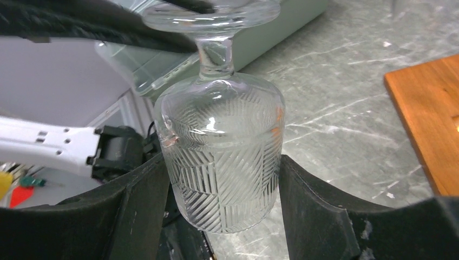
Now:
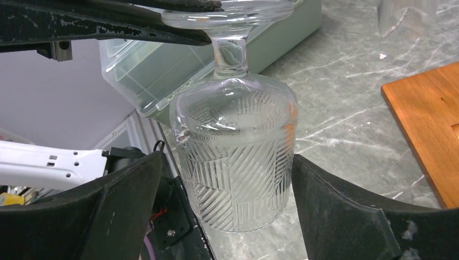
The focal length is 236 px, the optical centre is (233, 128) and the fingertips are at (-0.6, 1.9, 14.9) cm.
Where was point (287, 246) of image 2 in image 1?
[281, 231]
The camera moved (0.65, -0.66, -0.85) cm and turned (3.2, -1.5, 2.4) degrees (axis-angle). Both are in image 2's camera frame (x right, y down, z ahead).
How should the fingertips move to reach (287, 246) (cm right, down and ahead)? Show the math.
Match in image 1: (281, 231)
Lens distortion: small
Without the rotation = (281, 231) rotated by (-3.2, 1.5, -2.4) degrees = (294, 245)
Shift in x = 294 - 287 = 7 px, too small to triangulate
Depth ≈ 33.4 cm
Right of the camera = (x - centre x) * depth / focal length = (287 - 233) * 33.4 / 236 = 7.6 cm
Down from the camera = (y - centre y) * depth / focal length = (246 - 128) * 33.4 / 236 = 16.7 cm
From the fingertips = (right, down, depth) - fingertips = (7.6, 16.7, 33.4) - (-0.6, 1.9, 14.9) = (8.2, 14.8, 18.5) cm
If I closed now, would that point be between the fingertips? no
